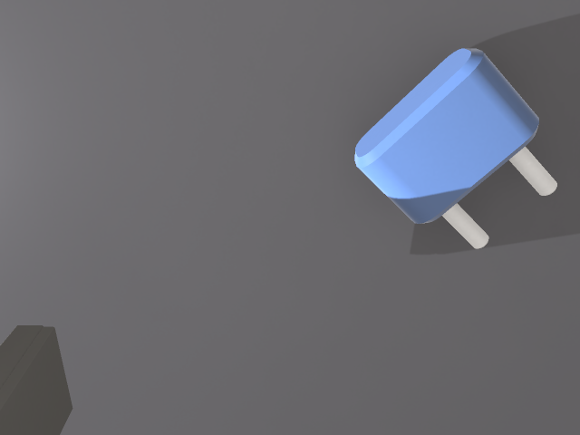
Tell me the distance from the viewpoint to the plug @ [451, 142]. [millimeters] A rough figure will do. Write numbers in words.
one hundred nine millimetres
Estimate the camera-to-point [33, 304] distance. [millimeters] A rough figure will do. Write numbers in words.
one hundred forty-five millimetres
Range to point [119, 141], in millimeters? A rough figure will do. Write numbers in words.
one hundred twenty-six millimetres
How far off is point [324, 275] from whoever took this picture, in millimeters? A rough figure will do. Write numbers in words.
one hundred forty millimetres
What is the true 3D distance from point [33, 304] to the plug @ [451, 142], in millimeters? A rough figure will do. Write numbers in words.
one hundred sixteen millimetres
